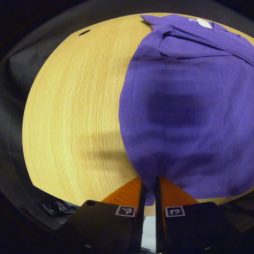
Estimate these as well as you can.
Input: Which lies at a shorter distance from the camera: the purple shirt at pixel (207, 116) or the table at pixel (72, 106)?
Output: purple shirt
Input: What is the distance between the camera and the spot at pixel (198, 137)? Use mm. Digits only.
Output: 119
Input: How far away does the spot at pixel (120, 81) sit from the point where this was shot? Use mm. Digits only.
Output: 167
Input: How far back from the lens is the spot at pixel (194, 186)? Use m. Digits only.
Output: 0.110
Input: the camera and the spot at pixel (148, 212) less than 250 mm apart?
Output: Yes
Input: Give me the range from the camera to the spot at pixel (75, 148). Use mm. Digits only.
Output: 171
